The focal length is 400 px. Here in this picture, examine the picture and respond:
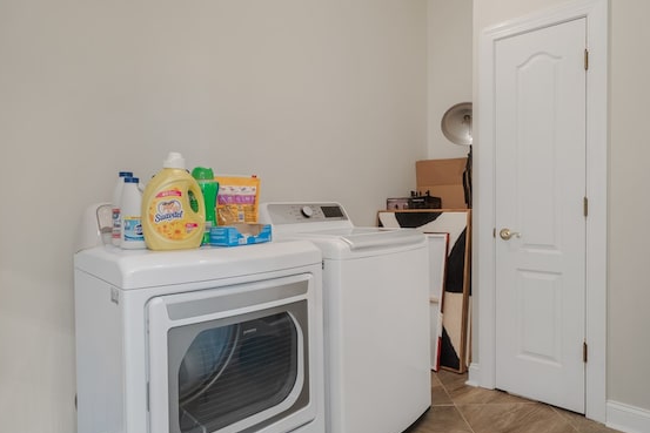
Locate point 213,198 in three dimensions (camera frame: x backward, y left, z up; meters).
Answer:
(-1.54, 0.42, 0.07)

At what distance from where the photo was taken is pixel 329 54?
8.80 feet

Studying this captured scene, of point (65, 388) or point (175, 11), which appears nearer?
point (65, 388)

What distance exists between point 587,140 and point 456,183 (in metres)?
1.16

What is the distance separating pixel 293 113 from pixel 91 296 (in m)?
1.54

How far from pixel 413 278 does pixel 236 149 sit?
1.14m

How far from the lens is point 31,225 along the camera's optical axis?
153 centimetres

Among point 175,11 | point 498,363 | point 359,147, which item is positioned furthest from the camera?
point 359,147

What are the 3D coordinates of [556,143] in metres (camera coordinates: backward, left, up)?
(-2.07, -1.22, 0.38)

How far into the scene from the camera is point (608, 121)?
6.24 ft

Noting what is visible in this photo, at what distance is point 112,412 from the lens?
120 centimetres

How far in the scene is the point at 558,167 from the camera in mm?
2066

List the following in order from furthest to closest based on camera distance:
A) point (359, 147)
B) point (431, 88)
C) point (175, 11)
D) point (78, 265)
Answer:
1. point (431, 88)
2. point (359, 147)
3. point (175, 11)
4. point (78, 265)

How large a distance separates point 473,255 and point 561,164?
2.32 feet

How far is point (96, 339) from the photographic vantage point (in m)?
1.30

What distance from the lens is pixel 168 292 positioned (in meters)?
1.12

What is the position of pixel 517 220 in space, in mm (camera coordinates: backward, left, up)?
(-2234, -1090, -20)

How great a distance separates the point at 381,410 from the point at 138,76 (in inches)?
70.5

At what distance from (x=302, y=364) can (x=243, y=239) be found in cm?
50

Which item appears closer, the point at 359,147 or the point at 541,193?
the point at 541,193

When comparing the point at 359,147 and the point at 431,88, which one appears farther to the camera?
the point at 431,88

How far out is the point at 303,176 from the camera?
2.53 m

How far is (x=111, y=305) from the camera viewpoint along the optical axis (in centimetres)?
118
